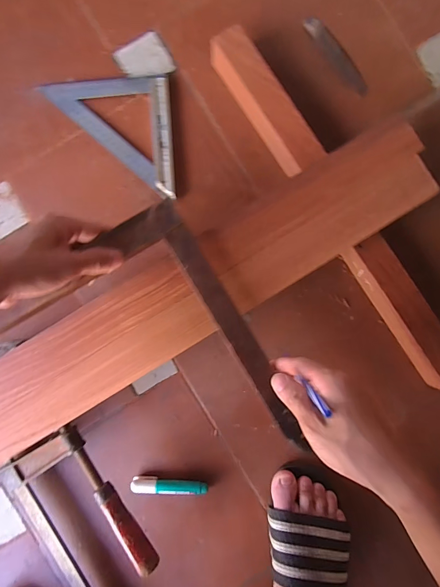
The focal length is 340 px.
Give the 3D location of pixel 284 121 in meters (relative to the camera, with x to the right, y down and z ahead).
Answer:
(0.083, -0.223, 0.438)

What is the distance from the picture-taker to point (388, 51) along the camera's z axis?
487 millimetres

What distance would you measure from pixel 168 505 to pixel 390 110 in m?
0.643

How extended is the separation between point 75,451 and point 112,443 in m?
0.087

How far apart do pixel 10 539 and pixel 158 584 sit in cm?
22.0

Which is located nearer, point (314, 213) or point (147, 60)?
point (314, 213)

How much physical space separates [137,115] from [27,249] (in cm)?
30.2

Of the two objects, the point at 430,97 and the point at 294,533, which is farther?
the point at 430,97

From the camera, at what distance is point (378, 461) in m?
0.265

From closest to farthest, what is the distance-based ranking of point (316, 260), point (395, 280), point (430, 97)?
point (316, 260) → point (395, 280) → point (430, 97)

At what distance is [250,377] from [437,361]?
0.840 feet

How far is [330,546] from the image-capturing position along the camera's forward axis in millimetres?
432

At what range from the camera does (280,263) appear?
390mm

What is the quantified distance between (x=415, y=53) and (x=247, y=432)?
0.597 meters

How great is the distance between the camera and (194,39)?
0.511 metres

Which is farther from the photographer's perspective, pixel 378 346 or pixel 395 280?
pixel 378 346

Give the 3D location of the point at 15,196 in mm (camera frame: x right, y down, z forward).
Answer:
(-299, -142, 495)

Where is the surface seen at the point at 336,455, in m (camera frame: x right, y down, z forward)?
(0.096, 0.134, 0.281)

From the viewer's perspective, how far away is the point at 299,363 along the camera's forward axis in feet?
1.132

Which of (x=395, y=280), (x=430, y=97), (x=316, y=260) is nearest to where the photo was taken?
(x=316, y=260)

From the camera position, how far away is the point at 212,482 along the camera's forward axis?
48.9cm

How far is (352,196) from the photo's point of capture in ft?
1.284

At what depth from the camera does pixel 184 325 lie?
1.284ft
